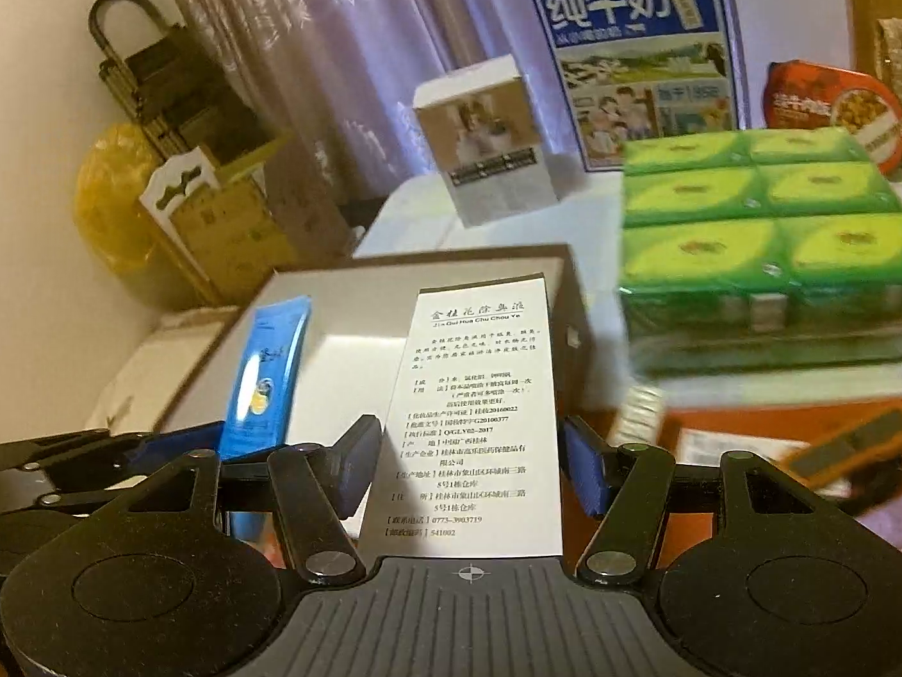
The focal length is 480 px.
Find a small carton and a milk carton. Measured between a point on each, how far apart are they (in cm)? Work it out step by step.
Small carton: pixel (480, 418), depth ≈ 13.3 cm
Milk carton: pixel (639, 59), depth ≈ 49.5 cm
Offset in the image plane ≈ 38.6 cm
Depth offset = 49.5 − 13.3 = 36.2 cm
Distance = √(offset in the image plane² + depth offset²) = √(38.6² + 36.2²) = 52.9 cm
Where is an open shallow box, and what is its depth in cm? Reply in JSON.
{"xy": [350, 354], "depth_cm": 54.0}
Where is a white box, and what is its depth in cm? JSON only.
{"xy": [485, 149], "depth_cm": 56.6}
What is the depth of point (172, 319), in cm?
147.4
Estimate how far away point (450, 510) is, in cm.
11.2
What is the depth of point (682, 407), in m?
0.353
